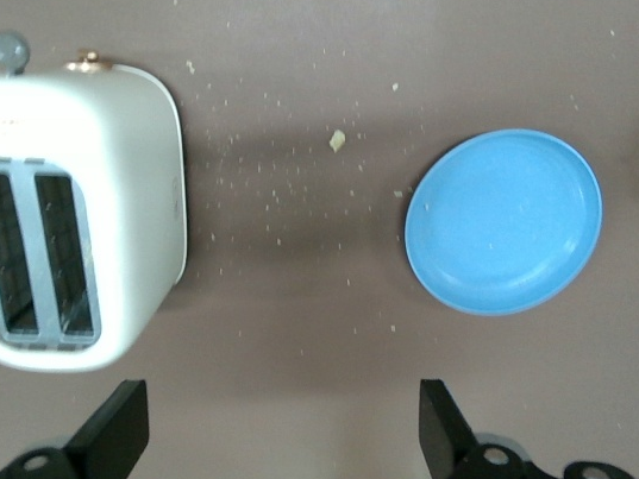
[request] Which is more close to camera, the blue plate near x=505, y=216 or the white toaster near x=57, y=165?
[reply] The white toaster.
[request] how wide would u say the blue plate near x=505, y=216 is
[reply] 19.8 centimeters.
